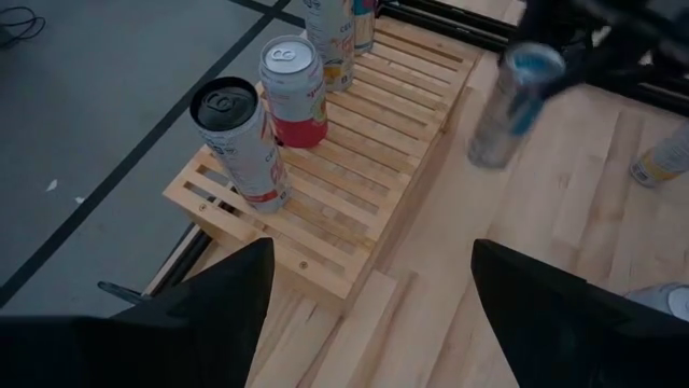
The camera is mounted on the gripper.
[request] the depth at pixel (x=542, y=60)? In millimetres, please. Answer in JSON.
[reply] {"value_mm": 315}
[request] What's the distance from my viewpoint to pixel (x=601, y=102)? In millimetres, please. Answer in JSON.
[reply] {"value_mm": 676}
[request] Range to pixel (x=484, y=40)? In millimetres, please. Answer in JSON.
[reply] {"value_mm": 740}
